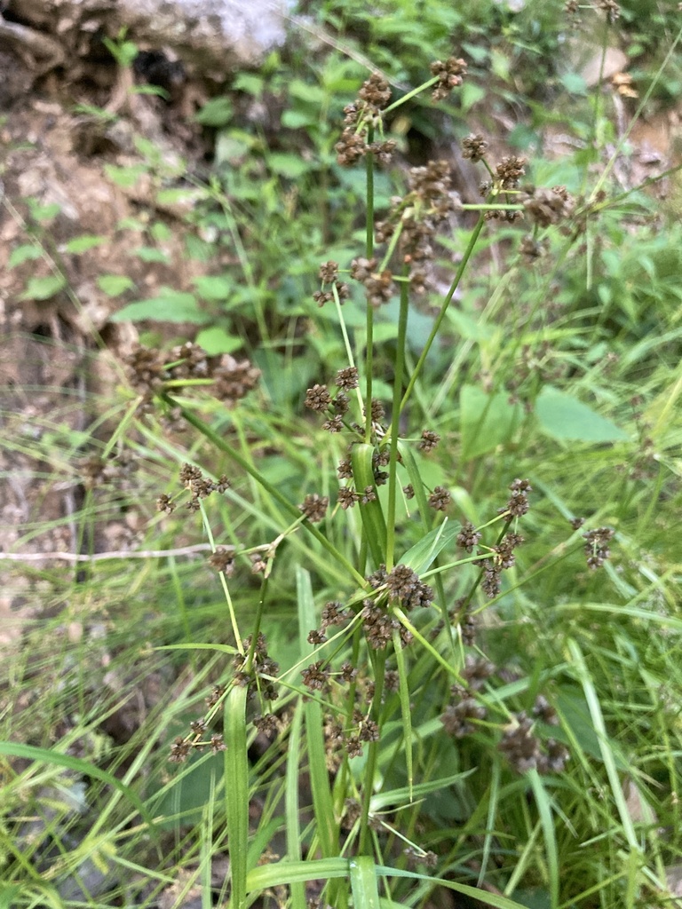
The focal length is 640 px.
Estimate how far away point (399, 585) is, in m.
0.12
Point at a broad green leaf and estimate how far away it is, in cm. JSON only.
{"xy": [369, 507], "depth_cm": 13.7}
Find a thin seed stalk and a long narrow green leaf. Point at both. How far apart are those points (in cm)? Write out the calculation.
Thin seed stalk: pixel (396, 423), depth ≈ 12.4 cm
Long narrow green leaf: pixel (315, 731), depth ≈ 16.0 cm
Offset in the image plane ≈ 7.7 cm
Depth offset = 16.0 − 12.4 = 3.6 cm
Total distance = √(offset in the image plane² + depth offset²) = √(7.7² + 3.6²) = 8.5 cm
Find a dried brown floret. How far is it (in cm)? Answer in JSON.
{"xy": [520, 745], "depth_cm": 15.1}
